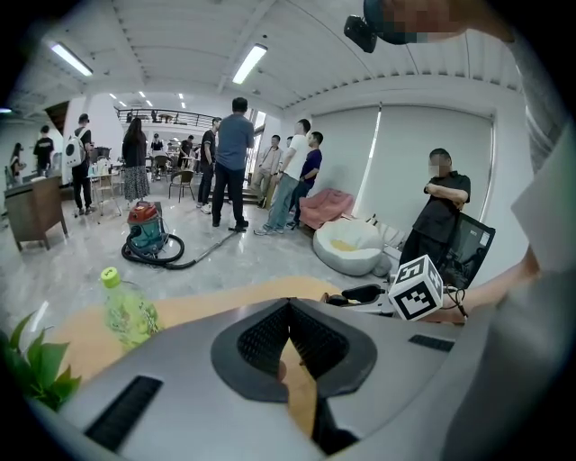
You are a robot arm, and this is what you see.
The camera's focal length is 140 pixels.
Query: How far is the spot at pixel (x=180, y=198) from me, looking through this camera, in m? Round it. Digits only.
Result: 2.7
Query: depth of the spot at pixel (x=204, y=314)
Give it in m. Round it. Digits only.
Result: 0.3
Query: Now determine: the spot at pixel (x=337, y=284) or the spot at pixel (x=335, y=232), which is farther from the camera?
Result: spot at pixel (x=335, y=232)
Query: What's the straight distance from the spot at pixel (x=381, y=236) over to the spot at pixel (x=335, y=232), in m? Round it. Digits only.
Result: 0.7
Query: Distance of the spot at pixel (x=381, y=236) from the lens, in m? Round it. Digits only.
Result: 1.7
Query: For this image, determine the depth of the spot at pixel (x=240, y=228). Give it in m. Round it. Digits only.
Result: 1.9
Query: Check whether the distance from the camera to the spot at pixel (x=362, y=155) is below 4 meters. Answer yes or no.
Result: Yes
